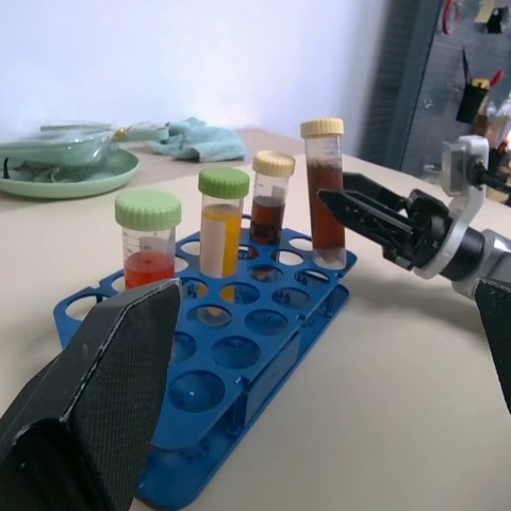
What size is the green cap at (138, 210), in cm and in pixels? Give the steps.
True size ~ 3.3 cm
Edges: (115, 210), (180, 210)
Size in the image = 180 - 115 = 65 px
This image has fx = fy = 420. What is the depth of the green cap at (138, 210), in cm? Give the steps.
Depth = focal length * true size / size in the image = 420 * 3.3 / 65 = 21.3 cm
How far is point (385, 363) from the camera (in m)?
0.30
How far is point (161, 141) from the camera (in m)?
0.74
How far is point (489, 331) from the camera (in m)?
0.09
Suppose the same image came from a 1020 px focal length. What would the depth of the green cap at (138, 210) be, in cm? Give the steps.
Depth = focal length * true size / size in the image = 1020 * 3.3 / 65 = 51.8 cm
